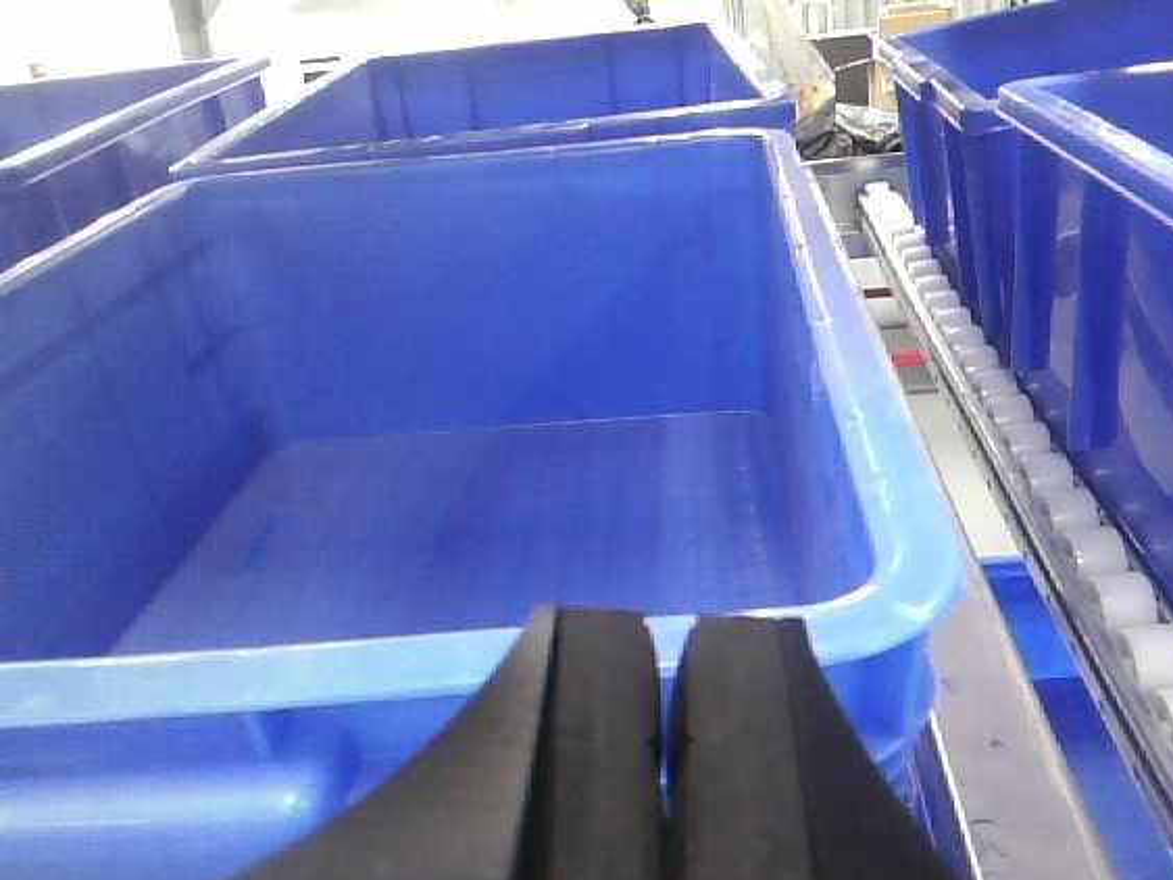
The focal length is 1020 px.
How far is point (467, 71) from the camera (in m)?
0.997
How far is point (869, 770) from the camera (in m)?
0.092
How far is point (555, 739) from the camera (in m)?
0.094
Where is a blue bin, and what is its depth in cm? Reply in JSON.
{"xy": [646, 82], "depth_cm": 100.1}
